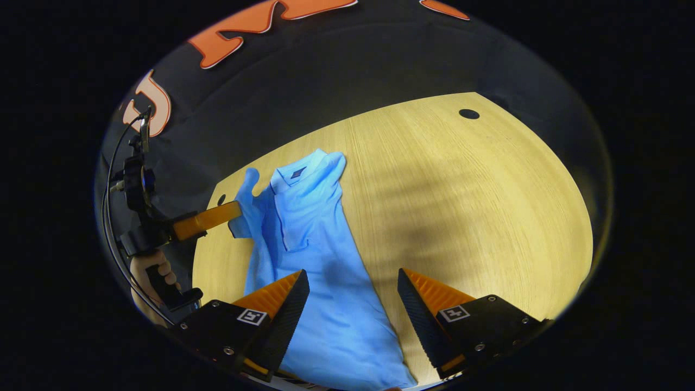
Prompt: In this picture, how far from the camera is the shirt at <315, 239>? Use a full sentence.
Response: From the viewpoint of this photo, the shirt at <315, 239> is 0.280 meters away.

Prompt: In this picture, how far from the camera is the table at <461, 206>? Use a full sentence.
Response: From the viewpoint of this photo, the table at <461, 206> is 0.223 meters away.

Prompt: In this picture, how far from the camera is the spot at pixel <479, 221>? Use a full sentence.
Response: From the viewpoint of this photo, the spot at pixel <479, 221> is 0.198 meters away.

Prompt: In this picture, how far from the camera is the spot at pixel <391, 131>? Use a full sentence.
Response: From the viewpoint of this photo, the spot at pixel <391, 131> is 0.390 meters away.

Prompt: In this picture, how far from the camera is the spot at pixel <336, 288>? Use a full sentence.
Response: From the viewpoint of this photo, the spot at pixel <336, 288> is 0.219 meters away.

